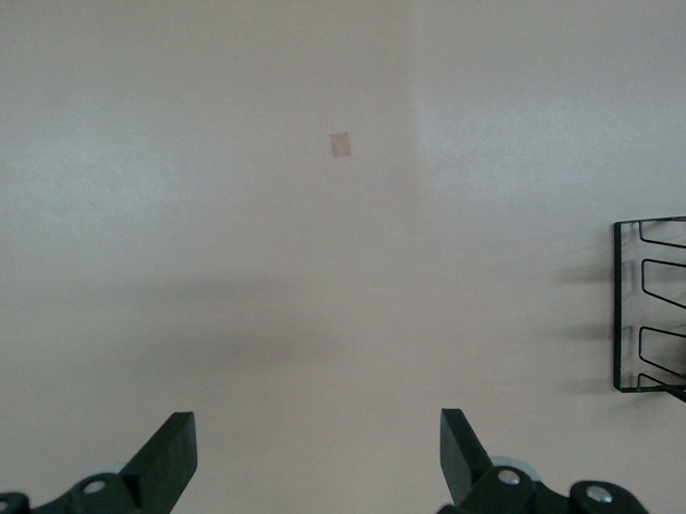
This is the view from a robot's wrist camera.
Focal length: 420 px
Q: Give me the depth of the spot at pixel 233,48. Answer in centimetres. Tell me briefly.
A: 52.3 cm, roughly.
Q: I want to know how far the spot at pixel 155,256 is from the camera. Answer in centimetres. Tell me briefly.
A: About 56.0 cm from the camera.
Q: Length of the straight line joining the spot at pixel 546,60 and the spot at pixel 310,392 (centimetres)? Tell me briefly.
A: Roughly 52.5 cm in a straight line.
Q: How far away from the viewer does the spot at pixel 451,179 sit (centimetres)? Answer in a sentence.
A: The camera is 53.0 cm from the spot at pixel 451,179.
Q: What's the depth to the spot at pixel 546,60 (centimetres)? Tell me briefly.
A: Somewhere near 50.8 cm.
